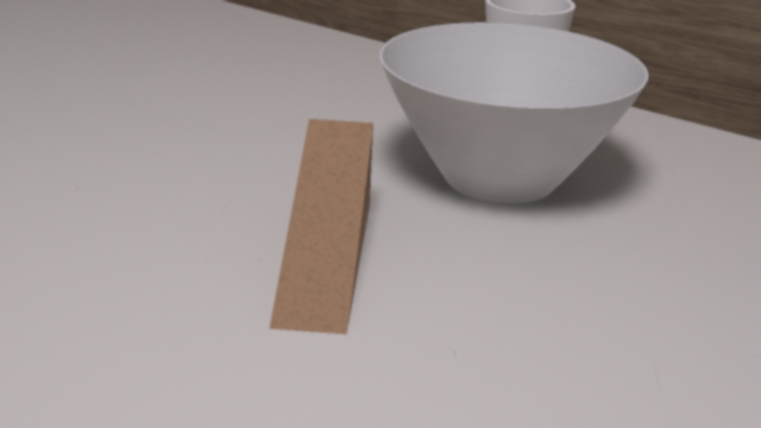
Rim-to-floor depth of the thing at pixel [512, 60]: 89 millimetres
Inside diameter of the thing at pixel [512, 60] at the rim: 180 millimetres
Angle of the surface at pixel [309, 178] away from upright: 69°
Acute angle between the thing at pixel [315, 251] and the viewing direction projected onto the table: 3°
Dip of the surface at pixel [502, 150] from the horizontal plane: 60°
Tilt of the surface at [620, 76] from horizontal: 64°
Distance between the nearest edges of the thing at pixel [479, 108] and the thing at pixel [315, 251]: 26 millimetres
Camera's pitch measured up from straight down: 63°
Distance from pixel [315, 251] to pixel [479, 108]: 135 millimetres
